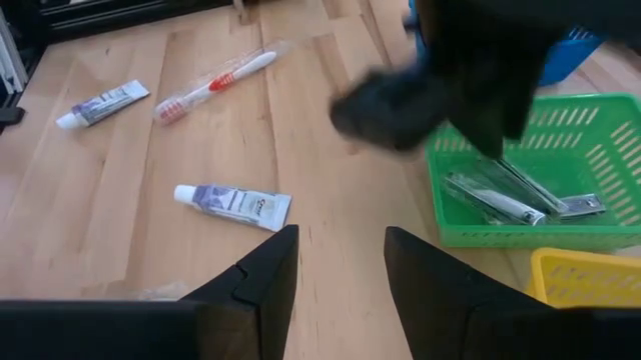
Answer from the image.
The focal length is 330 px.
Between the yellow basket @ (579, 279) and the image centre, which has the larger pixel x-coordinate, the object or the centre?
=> The object
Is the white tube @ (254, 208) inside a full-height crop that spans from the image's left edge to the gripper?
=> Yes
